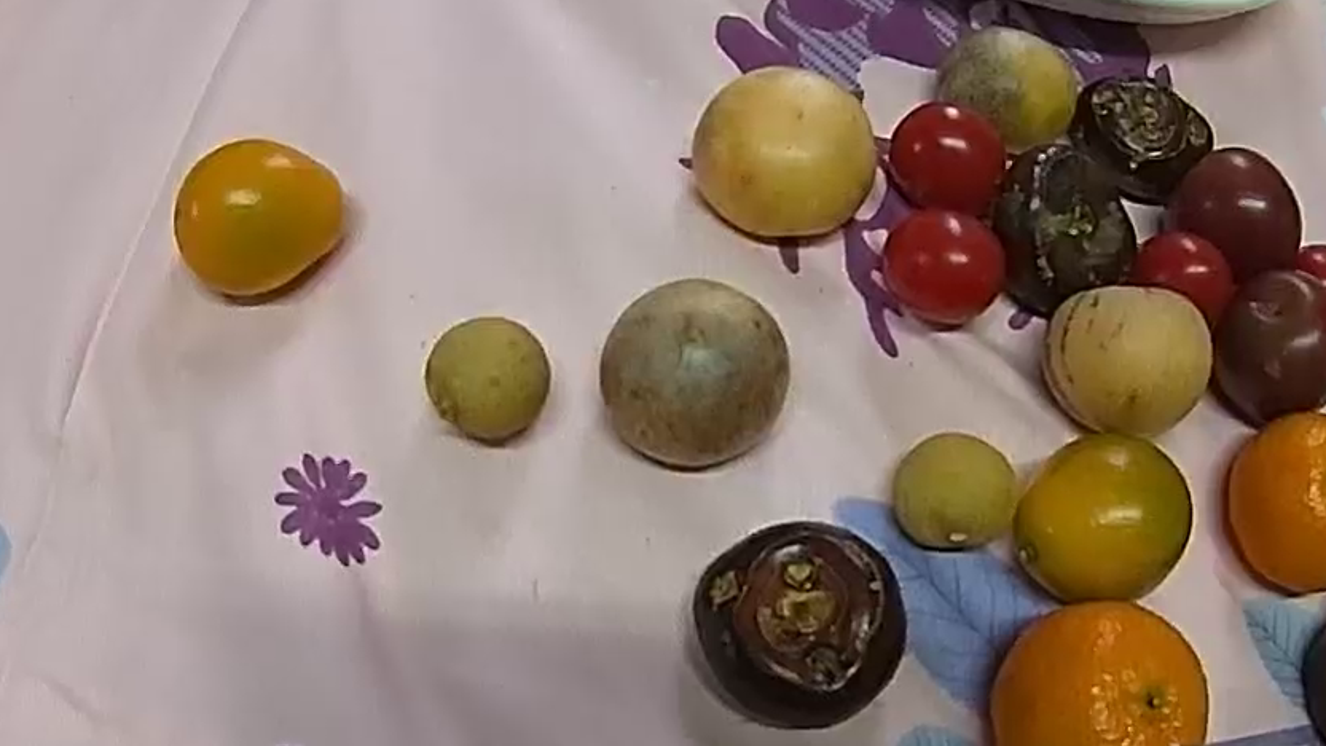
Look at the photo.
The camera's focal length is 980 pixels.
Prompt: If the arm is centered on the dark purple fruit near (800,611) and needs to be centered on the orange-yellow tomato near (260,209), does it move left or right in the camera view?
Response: left

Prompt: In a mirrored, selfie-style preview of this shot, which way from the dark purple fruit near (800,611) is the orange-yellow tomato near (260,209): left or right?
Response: right

